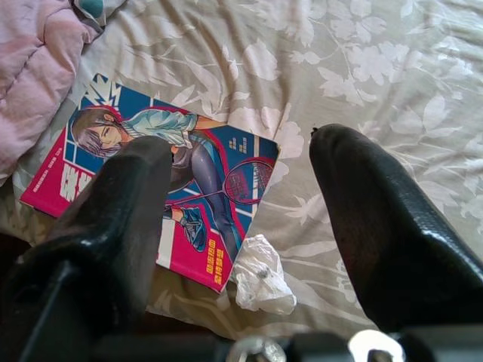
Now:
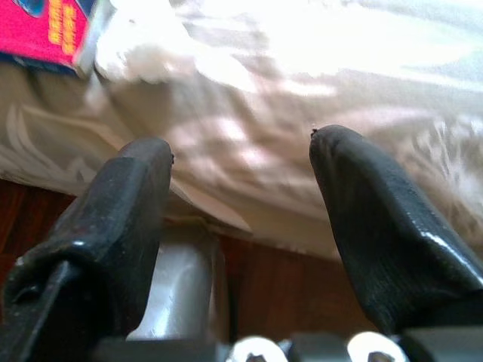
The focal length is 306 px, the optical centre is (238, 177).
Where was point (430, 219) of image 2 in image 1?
on the gripper
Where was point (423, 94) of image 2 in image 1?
hidden
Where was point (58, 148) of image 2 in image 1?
[183, 317]
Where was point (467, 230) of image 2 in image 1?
out of view
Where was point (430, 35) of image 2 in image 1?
hidden
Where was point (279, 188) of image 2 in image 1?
out of view
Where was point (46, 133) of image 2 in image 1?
[181, 310]
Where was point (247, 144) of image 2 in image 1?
hidden
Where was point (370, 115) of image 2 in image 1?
hidden
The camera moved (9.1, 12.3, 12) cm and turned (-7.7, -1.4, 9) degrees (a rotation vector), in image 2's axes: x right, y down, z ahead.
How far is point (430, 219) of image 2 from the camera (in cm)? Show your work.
Match in image 1: it moves with the camera, so can't triangulate
Depth ≈ 5.7 cm
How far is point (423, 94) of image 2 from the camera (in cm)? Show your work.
Match in image 1: hidden, so can't triangulate
Depth ≈ 17.4 cm
